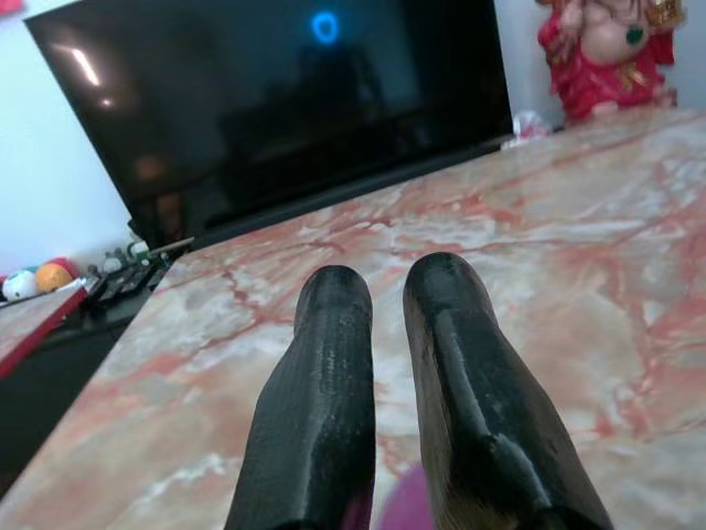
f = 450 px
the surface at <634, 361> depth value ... 28.1 centimetres.
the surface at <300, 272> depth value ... 57.2 centimetres.
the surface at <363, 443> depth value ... 6.1 centimetres.
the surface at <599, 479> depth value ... 22.2 centimetres.
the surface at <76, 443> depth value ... 39.5 centimetres.
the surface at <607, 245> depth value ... 40.9 centimetres.
